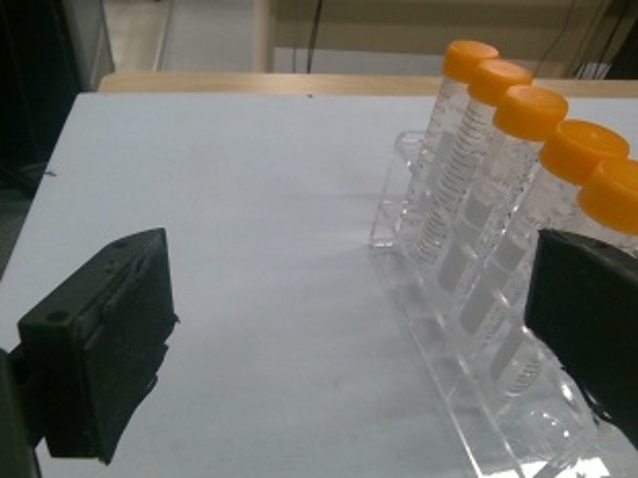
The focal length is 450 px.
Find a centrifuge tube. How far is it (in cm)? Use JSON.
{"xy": [497, 74], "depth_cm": 15.7}
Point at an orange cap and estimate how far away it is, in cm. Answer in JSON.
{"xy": [630, 195], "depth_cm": 10.7}
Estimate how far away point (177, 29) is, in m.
2.549
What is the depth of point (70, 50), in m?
1.234
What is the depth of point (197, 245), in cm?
25.3
